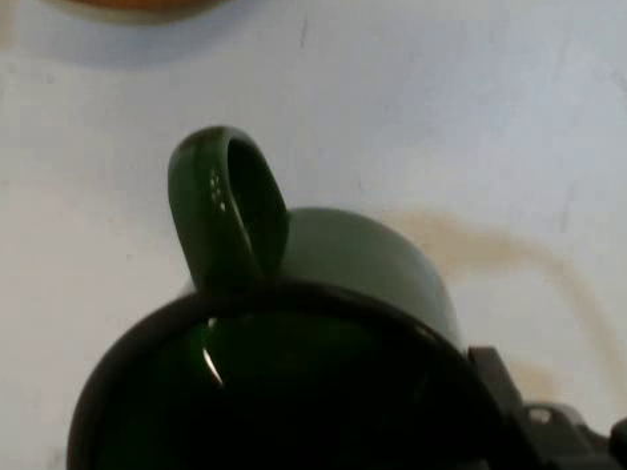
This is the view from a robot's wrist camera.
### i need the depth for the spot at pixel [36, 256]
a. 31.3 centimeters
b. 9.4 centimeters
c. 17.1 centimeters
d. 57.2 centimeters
a

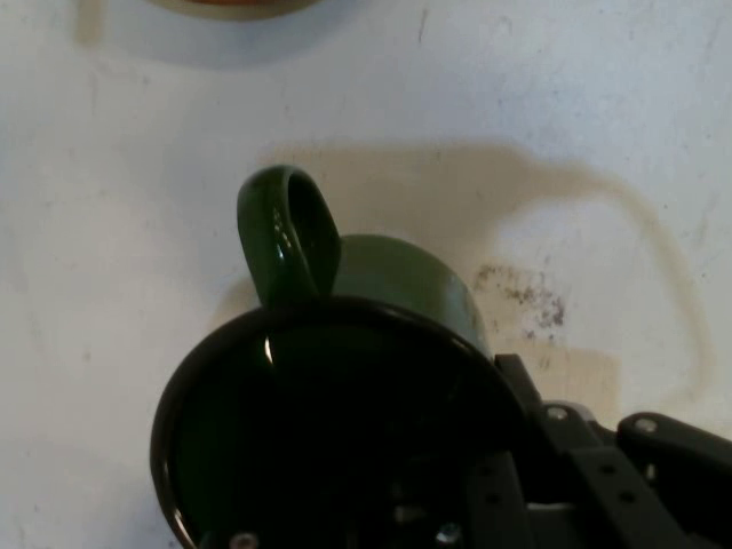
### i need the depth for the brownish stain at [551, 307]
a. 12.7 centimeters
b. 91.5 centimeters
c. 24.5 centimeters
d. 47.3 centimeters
c

